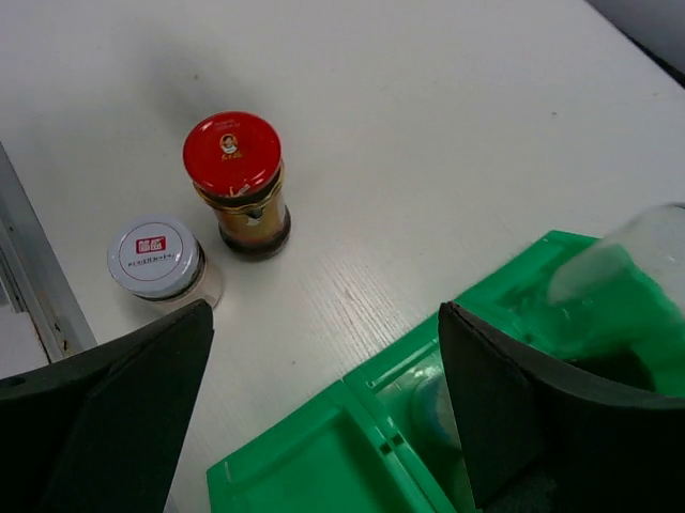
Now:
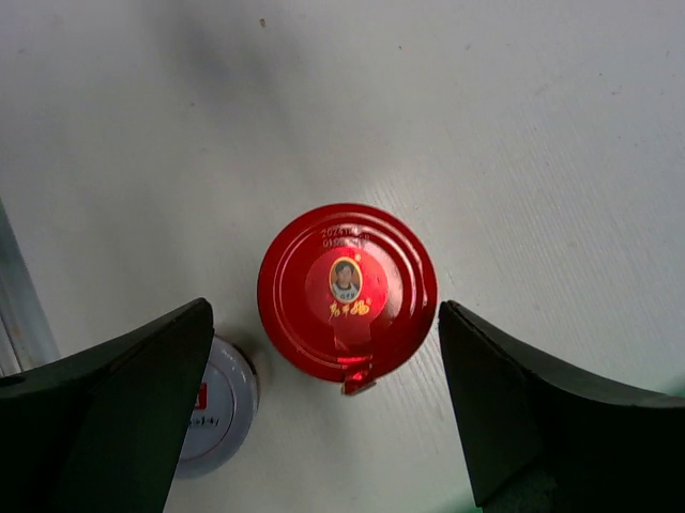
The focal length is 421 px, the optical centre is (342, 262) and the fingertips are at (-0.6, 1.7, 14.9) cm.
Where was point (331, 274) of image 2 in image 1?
[220, 142]
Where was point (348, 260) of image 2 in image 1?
[229, 134]
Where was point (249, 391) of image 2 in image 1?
[193, 242]
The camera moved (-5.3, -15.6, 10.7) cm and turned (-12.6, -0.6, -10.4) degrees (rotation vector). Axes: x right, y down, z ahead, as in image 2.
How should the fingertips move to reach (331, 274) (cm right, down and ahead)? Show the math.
Match in image 1: (220, 142)
Lens distortion: small
Without the rotation = (220, 142) rotated by (12.6, 0.6, 10.4) degrees = (248, 12)
Disparity in y = 12 - 274 = -262 px
Pixels from centre = 12 - 262 = -250 px
Depth = (focal length × move down - pixels from centre × move ahead) / disparity = (421 × (-15.6) - (-250) × 10.7) / (-262) = (-6567.6 - (-2675)) / (-262) = -3892.6 / (-262) = 14.9 cm
Right of the camera = (x - centre x) × depth / focal length = (331 - 342) × 14.9 / 421 = -0.4 cm
Down from the camera = (y - centre y) × depth / focal length = (274 - 262) × 14.9 / 421 = 0.4 cm
From the fingertips = (right, down, depth) - fingertips = (-0.4, 0.4, 14.9) - (-0.6, 1.7, 14.9) = (0.2, -1.3, 0.0) cm
Would closing now pinch that exact spot? maybe
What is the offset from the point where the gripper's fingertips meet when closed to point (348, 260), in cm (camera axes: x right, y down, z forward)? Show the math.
Match in image 1: (229, 134)
Lens distortion: small
Without the rotation = (229, 134) rotated by (12.6, 0.6, 10.4) degrees = (259, 4)
Disparity in y = 4 - 260 = -256 px
Pixels from centre = 4 - 262 = -258 px
Depth = (focal length × move down - pixels from centre × move ahead) / disparity = (421 × (-15.6) - (-258) × 10.7) / (-256) = (-6567.6 - (-2760.6)) / (-256) = -3807 / (-256) = 14.9 cm
Right of the camera = (x - centre x) × depth / focal length = (348 - 342) × 14.9 / 421 = 0.2 cm
Down from the camera = (y - centre y) × depth / focal length = (260 - 262) × 14.9 / 421 = -0.1 cm
From the fingertips = (right, down, depth) - fingertips = (0.2, -0.1, 14.9) - (-0.6, 1.7, 14.9) = (0.8, -1.8, 0.0) cm
Would closing now pinch that exact spot? maybe
